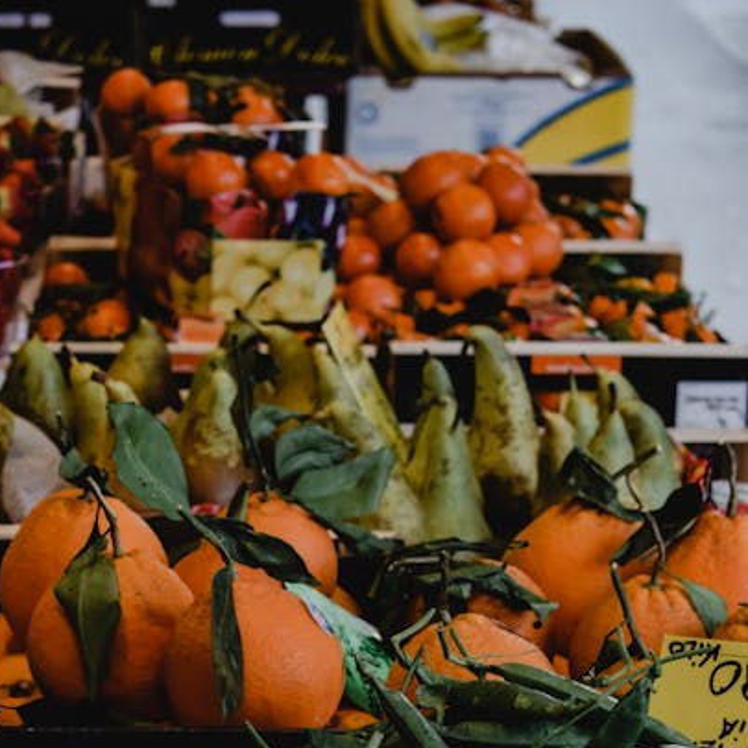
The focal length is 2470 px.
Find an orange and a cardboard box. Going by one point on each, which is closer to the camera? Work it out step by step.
Orange: pixel (268, 662), depth ≈ 112.3 cm
Cardboard box: pixel (495, 113), depth ≈ 326.4 cm
Compare the depths: 112.3 < 326.4
Closer to the camera: orange
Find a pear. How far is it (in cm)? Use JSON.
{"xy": [211, 433], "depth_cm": 144.2}
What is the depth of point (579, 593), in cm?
131.9
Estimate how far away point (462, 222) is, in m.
2.20
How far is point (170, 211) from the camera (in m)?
2.00
